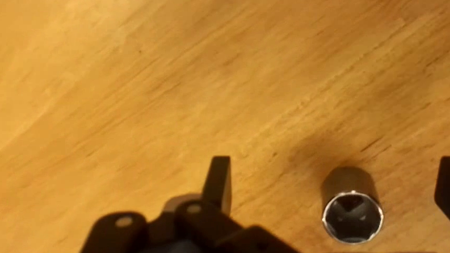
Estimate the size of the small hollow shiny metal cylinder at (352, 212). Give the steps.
Physical span: about 3.7 cm
Endpoints: (351, 166), (353, 243)
Span in the image = sqrt((353 - 351)^2 + (243 - 166)^2) = 77 px
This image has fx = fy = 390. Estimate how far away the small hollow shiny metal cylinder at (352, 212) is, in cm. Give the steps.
Depth = focal length * physical span / span in the image = 390 * 3.7 / 77 = 18.7 cm
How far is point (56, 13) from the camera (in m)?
0.196
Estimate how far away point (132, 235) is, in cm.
10.0
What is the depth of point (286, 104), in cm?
19.2
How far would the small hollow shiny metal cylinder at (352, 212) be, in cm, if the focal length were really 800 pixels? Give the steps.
Depth = focal length * physical span / span in the image = 800 * 3.7 / 77 = 38.4 cm
